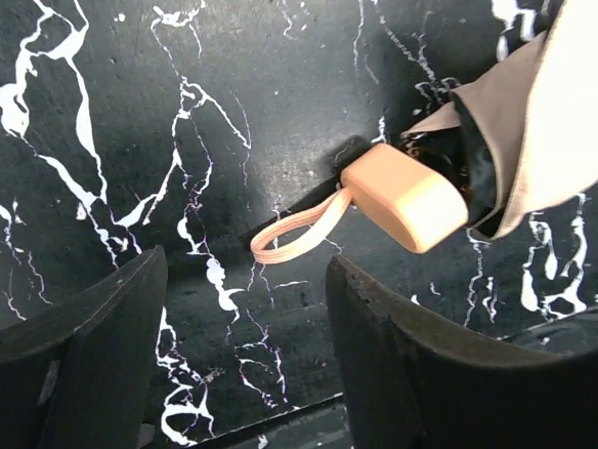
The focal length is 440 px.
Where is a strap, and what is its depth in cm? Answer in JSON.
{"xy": [325, 215], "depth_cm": 19.2}
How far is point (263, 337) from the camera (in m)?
0.223
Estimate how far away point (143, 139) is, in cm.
19.0
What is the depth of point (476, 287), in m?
0.236
